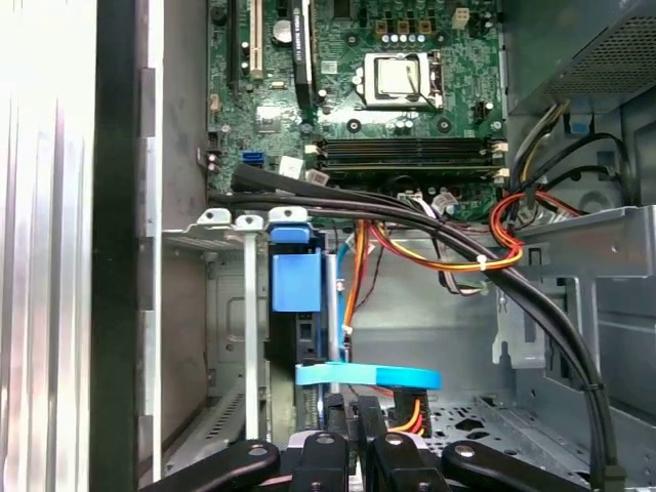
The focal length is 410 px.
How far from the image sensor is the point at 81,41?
1.164ft

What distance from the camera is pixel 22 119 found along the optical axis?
1.141 feet

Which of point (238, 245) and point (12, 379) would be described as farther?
point (12, 379)

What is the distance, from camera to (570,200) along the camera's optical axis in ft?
1.121

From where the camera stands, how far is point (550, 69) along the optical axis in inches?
11.08

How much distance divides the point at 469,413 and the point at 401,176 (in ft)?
0.621

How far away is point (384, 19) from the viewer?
33.9 centimetres

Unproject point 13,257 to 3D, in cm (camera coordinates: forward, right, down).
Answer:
(34.0, -26.7, 0.6)

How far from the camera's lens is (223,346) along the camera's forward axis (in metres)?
0.333

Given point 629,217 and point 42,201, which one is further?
point 42,201

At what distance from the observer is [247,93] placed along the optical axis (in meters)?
0.335

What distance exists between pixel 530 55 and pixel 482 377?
25.8cm

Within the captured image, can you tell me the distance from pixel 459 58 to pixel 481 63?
0.061 feet

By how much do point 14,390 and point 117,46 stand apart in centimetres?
31.0

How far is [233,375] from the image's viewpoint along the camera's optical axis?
33.2 cm

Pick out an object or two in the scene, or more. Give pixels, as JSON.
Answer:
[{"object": "flat blue cable", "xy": [365, 376]}]

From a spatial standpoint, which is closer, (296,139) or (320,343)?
(320,343)

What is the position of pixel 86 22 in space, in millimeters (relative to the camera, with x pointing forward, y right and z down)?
(356, -215, -204)
